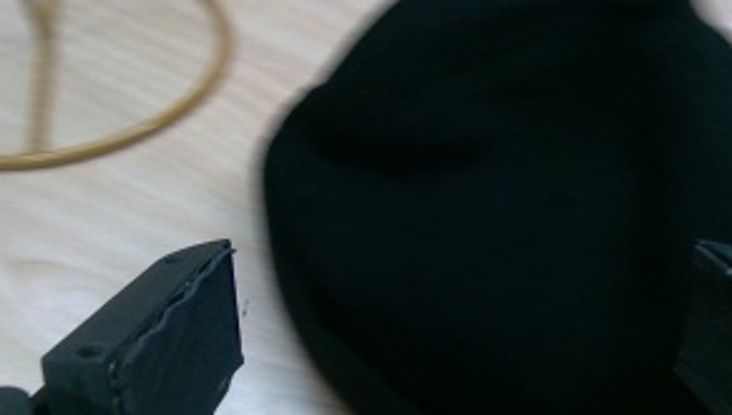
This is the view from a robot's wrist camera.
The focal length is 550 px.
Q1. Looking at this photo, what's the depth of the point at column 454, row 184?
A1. About 15.0cm from the camera.

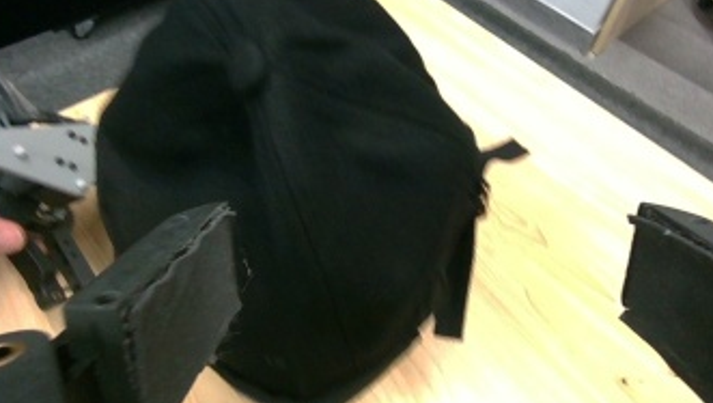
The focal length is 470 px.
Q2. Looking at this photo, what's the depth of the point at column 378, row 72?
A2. About 17.0cm from the camera.

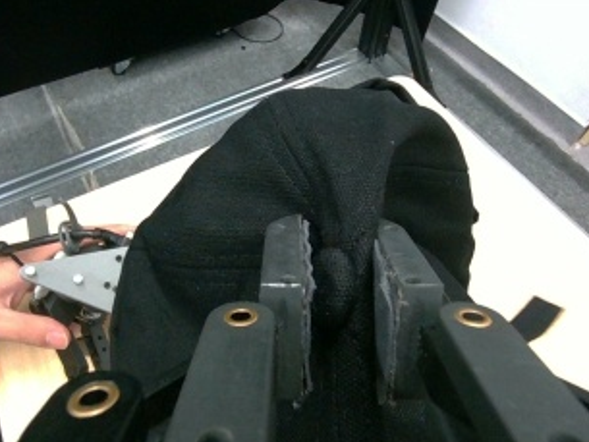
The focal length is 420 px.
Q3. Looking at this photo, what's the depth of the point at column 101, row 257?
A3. About 29.0cm from the camera.

